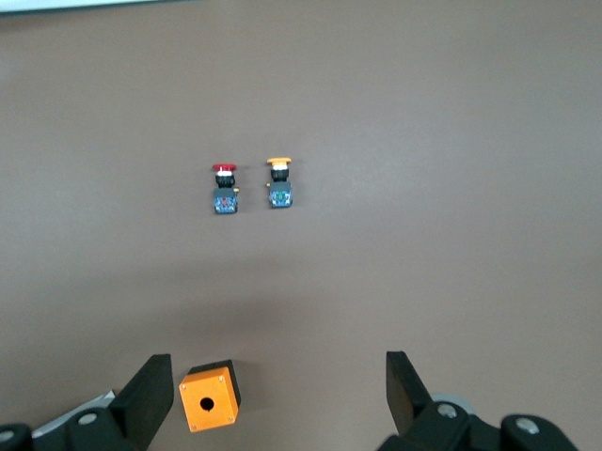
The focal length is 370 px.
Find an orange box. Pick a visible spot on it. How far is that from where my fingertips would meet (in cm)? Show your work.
Where the fingertips would meet: pixel (279, 359), depth ≈ 16.4 cm
Orange box: pixel (210, 394), depth ≈ 55.7 cm
Ahead = object depth − fingertip depth = 55.7 − 16.4 = 39.3 cm
Right of the fingertips ≈ -13.2 cm
Down from the fingertips ≈ 19.8 cm
Total distance = √(ahead² + right² + down²) = √(39.3² + (-13.2)² + 19.8²) = 45.9 cm
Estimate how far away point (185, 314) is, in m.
0.613
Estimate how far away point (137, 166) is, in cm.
59.7
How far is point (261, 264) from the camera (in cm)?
60.9
